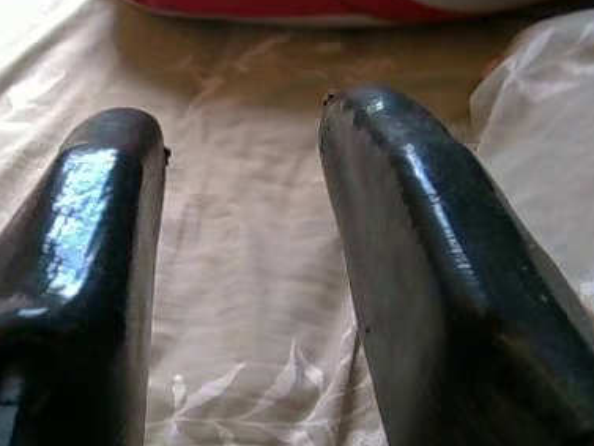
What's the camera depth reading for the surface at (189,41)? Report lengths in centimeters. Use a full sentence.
The estimated depth of the surface at (189,41) from the camera is 66.8 cm.
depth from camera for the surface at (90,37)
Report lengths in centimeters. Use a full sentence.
The distance from the camera to the surface at (90,37) is 68.7 cm.
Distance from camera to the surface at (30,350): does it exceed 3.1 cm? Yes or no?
yes
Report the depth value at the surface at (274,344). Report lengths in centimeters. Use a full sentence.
Relative to the camera, the surface at (274,344) sits at a depth of 42.9 cm.
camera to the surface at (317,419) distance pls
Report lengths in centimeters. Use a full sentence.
Seen from the camera, the surface at (317,419) lies at a depth of 39.3 cm.
